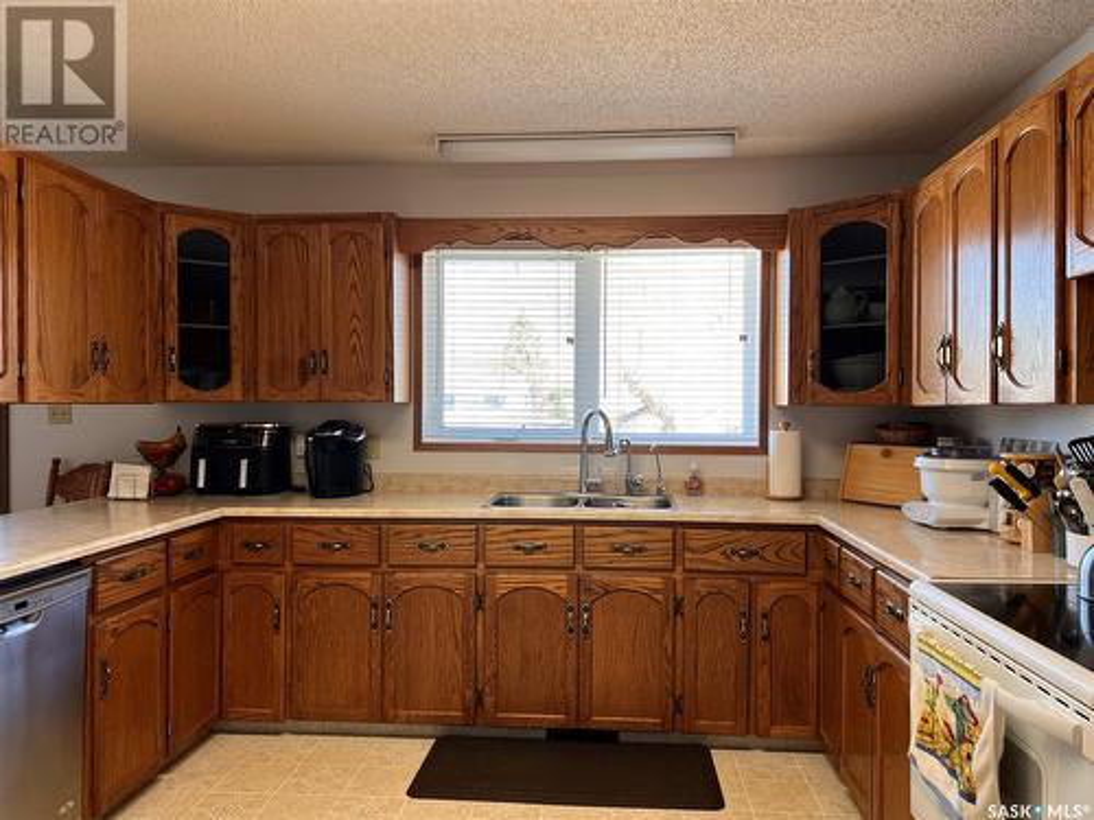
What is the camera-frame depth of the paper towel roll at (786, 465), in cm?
299.6
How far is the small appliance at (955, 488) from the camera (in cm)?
227.9
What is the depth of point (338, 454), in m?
2.97
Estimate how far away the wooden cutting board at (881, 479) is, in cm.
286.1
